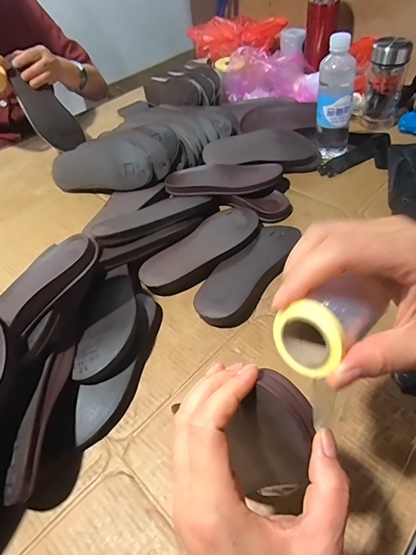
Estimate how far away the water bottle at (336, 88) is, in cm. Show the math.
Edge pixels: (339, 31), (330, 159)
Actual size ≈ 23.3 cm
Size in pixels = √((339 - 330)² + (159 - 31)²) = 128 px
Focal length ≈ 350 px
Depth = focal length · actual size / size in pixels = 350 · 23.3 / 128 = 63.7 cm
